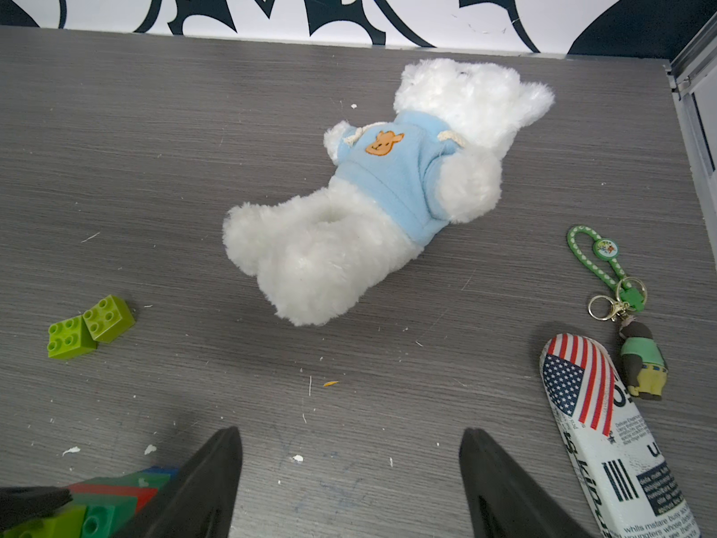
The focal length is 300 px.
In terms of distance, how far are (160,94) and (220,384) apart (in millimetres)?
412

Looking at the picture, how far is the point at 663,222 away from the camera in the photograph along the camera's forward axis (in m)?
0.323

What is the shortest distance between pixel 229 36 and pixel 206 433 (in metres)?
0.548

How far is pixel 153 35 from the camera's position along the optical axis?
0.503 meters

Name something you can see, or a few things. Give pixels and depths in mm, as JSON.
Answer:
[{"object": "teddy bear", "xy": [375, 196], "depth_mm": 253}, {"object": "carrot", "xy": [119, 494], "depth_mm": 197}]

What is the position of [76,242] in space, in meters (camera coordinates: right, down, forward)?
(-0.340, -0.030, 0.360)

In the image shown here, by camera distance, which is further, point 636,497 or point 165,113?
point 165,113

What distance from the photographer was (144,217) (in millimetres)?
366

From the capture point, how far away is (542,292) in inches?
11.88

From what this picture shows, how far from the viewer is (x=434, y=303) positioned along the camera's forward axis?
304 millimetres

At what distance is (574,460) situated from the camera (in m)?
0.243

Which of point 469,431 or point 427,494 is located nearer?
point 469,431

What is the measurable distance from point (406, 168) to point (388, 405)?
0.640 ft

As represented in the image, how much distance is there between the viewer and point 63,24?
52.4 cm

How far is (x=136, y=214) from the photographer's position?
36.9 cm

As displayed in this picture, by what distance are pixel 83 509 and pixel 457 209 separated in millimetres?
290

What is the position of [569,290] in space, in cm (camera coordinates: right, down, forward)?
(21.0, 2.0, 30.1)

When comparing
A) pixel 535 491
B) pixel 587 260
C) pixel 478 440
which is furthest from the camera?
pixel 587 260
